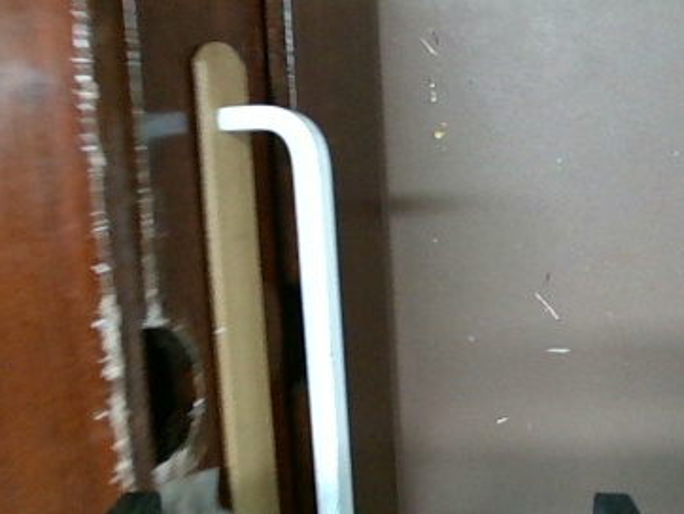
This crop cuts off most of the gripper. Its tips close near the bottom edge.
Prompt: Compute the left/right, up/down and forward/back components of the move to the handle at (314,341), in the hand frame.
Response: 2.3 centimetres to the left, 2.5 centimetres up, 5.8 centimetres forward.

